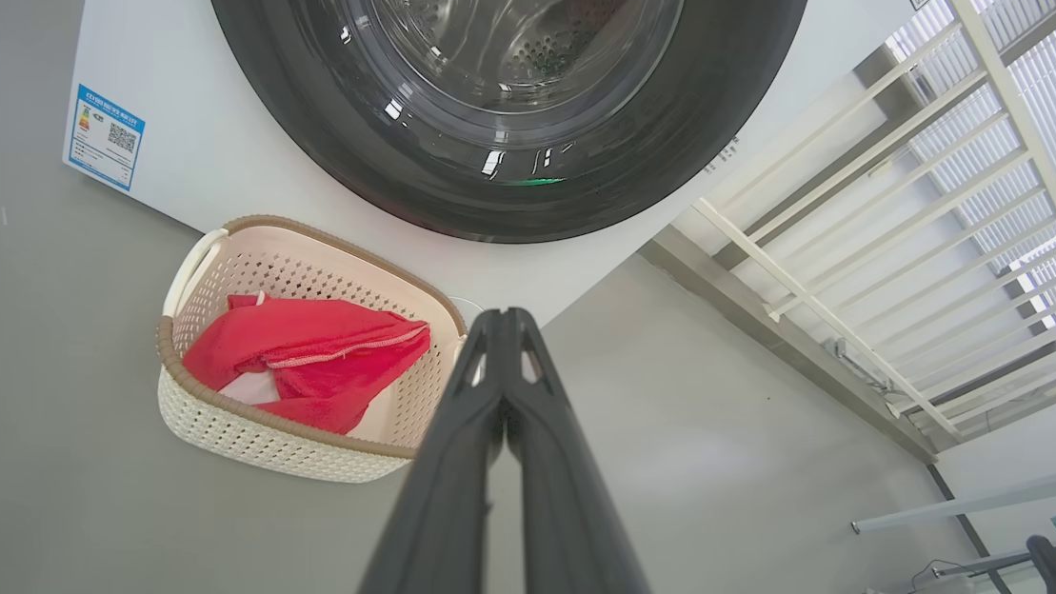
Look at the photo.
Input: From the camera, how far is the small blue label at column 106, row 130? In centimeters, please. Leave out the unit.
Output: 48.9
Input: What depth would a depth sensor at the camera report for the washing machine? In centimeters, please. Leave out the unit.
Output: 49.1
Input: Could you tell me whether the small blue label at column 106, row 130 would fit into a gap 3.5 cm wide? Write 1 for yes and 0 for no.
Output: 0
Input: Give me the direct distance from the washing machine at column 466, row 83 to the small blue label at column 106, row 130. In centimeters, please. Leave out the unit.
Output: 39.7
